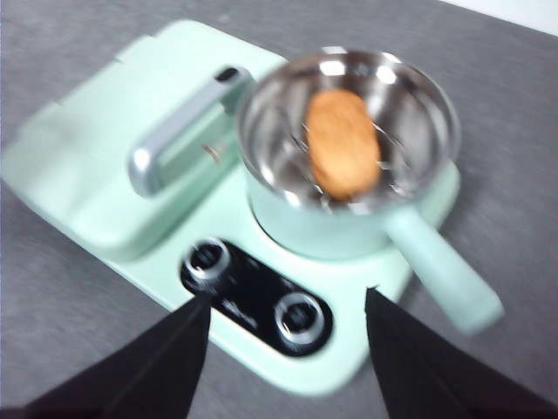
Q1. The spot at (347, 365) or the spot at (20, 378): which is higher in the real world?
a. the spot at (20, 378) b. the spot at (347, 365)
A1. b

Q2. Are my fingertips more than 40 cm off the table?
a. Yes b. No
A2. b

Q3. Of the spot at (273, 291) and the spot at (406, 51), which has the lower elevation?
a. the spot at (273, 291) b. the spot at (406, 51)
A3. b

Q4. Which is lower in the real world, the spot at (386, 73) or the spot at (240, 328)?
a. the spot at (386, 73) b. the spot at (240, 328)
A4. b

